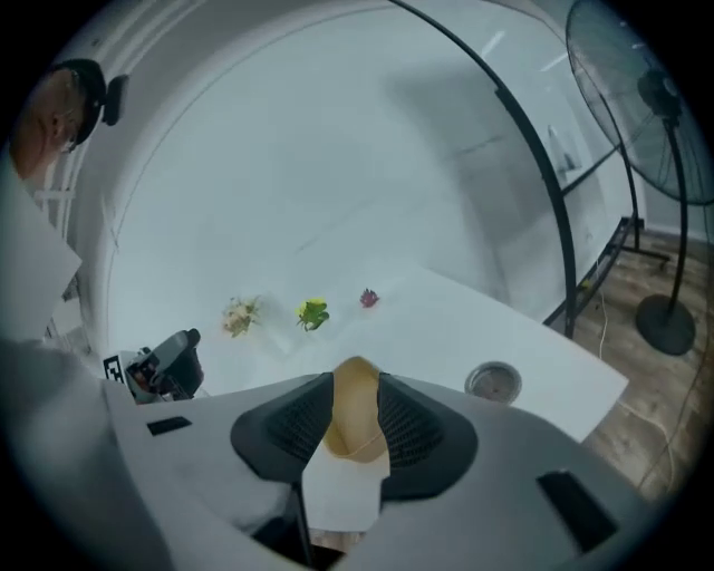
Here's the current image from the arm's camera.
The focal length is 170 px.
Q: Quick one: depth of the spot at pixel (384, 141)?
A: 496 mm
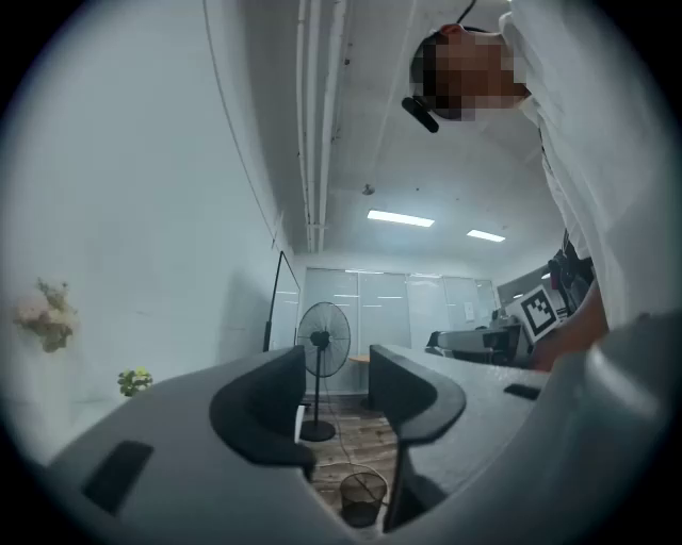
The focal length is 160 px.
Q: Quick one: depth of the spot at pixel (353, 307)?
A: 3133 mm
